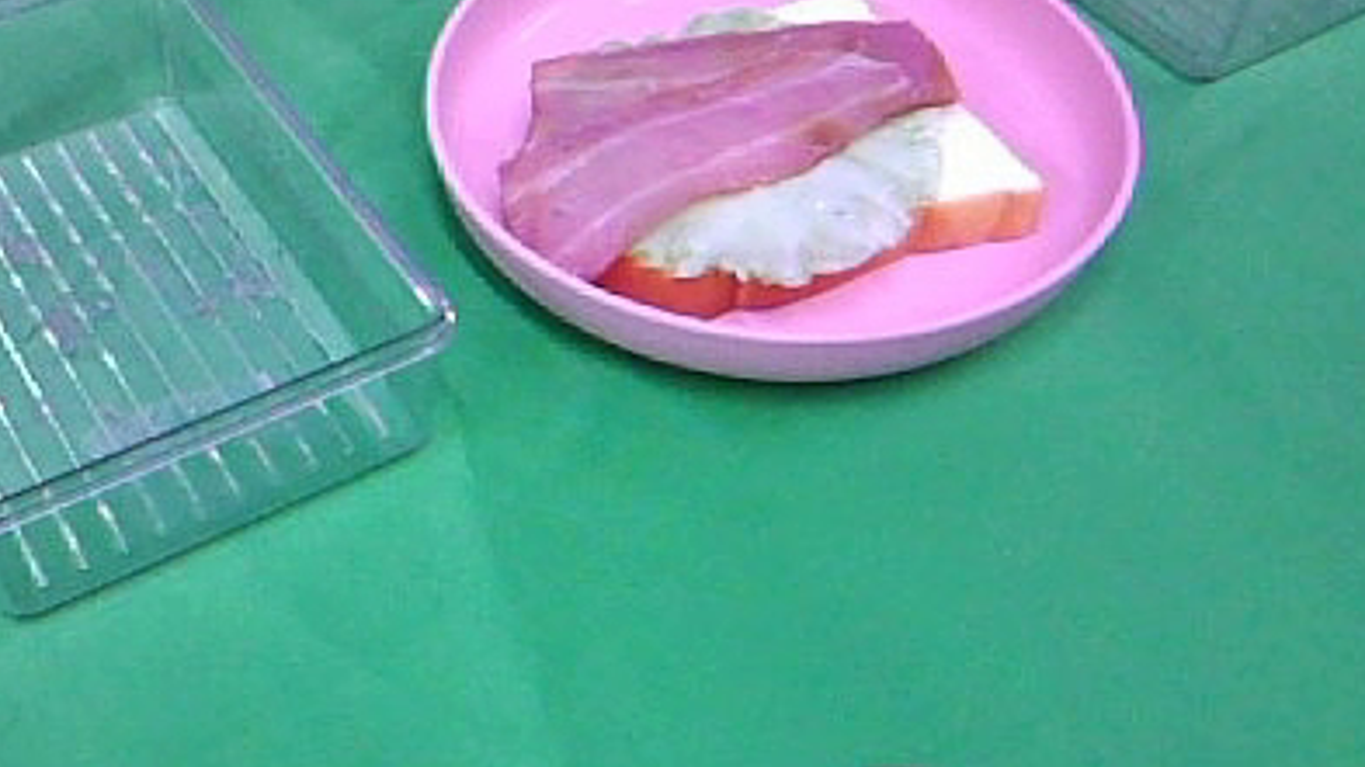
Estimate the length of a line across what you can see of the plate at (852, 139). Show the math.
Real span ≈ 20.7 cm
Edges: (430, 121), (1141, 152)
Span in pixels = √((1141 - 430)² + (152 - 121)²) = 712 px
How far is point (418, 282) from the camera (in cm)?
43.7
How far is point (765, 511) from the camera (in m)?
0.451
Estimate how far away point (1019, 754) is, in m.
0.405
